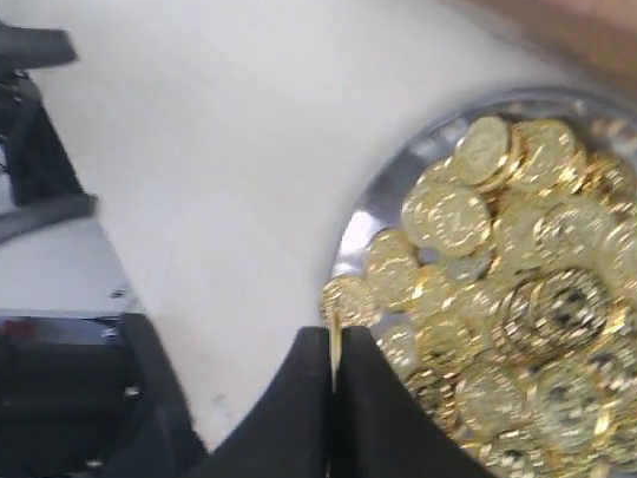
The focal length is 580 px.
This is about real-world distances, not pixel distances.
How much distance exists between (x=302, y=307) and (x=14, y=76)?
84.0 cm

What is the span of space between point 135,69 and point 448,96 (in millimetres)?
472

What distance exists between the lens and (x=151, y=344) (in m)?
0.493

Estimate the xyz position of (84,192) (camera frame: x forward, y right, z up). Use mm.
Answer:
(721, -286, 57)

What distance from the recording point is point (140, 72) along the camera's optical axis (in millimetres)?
665

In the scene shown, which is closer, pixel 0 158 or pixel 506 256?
pixel 506 256

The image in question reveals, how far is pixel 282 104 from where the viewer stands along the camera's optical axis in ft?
1.461

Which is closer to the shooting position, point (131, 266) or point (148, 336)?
point (148, 336)

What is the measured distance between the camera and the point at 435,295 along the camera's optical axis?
301mm

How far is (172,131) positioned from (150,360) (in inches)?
8.93

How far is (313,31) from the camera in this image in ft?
1.422

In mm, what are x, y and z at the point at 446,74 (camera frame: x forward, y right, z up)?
(329, 74, 94)

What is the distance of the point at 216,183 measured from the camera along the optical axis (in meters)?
0.494

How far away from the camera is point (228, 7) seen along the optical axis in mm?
541

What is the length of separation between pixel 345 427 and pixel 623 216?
0.624 ft

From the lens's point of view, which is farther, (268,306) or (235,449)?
(268,306)

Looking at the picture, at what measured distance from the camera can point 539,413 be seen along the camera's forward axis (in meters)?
0.250

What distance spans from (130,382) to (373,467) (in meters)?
0.431

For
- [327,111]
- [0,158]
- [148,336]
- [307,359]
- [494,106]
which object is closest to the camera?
[307,359]

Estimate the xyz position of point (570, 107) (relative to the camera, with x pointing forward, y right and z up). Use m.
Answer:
(0.260, 0.114, 0.059)

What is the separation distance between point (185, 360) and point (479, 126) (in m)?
0.303

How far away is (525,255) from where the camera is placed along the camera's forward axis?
0.267m

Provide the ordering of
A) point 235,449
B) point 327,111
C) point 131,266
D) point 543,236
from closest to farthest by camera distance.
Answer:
point 235,449, point 543,236, point 327,111, point 131,266
